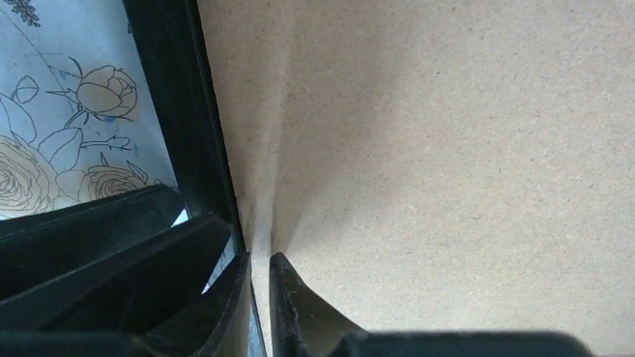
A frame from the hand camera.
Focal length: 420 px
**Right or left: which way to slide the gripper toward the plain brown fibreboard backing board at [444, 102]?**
The plain brown fibreboard backing board at [444, 102]? right.

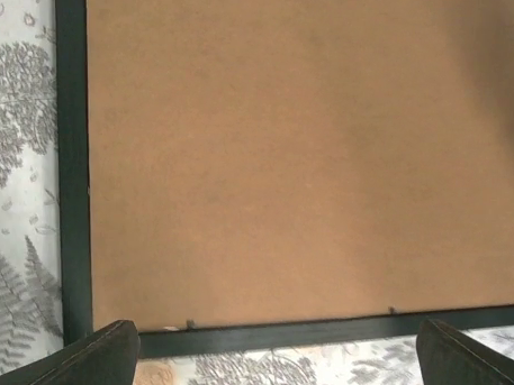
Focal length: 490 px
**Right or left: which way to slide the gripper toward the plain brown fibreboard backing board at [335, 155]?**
The plain brown fibreboard backing board at [335, 155]? right.

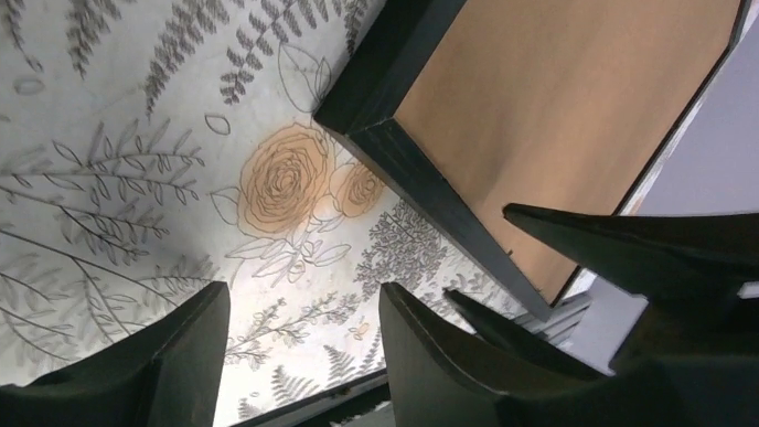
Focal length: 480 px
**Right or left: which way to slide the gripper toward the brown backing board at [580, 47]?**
The brown backing board at [580, 47]? right.

